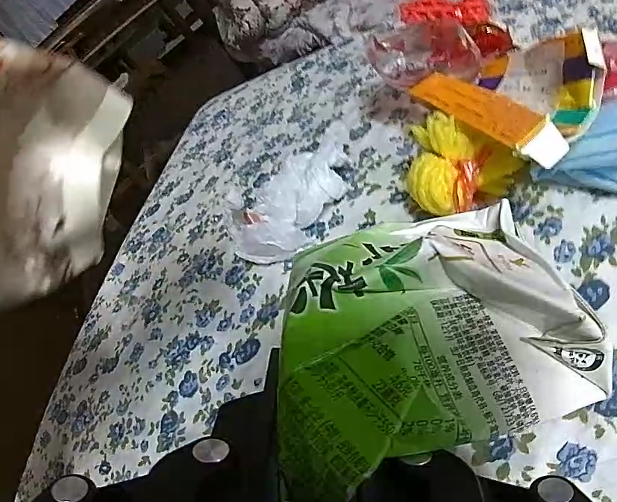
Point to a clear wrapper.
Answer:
(424, 54)

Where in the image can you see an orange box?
(490,112)

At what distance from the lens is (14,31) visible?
2.430 metres

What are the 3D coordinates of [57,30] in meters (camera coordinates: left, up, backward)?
(1.087, 0.948, -1.602)

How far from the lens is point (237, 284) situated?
270 millimetres

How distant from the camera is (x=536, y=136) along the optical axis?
5.83 inches

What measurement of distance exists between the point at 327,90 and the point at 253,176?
10.1cm

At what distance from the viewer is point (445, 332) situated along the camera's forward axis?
0.297 feet

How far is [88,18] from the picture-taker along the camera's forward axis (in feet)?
5.111

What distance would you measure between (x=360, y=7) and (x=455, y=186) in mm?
904

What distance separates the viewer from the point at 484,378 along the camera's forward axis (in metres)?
0.084

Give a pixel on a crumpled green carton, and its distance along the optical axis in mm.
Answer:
[415,337], 91 mm

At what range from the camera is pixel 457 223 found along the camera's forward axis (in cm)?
11.5

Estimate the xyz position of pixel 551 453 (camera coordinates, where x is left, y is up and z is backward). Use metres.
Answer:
(-0.080, -0.067, -0.126)

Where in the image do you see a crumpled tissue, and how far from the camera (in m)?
(289,203), 0.291 m

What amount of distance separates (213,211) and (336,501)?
284 millimetres

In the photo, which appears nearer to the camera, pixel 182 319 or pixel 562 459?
pixel 562 459

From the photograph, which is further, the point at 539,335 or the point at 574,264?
the point at 574,264

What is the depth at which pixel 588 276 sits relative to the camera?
0.156 m

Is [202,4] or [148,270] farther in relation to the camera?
[202,4]

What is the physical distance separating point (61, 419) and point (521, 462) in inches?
11.70
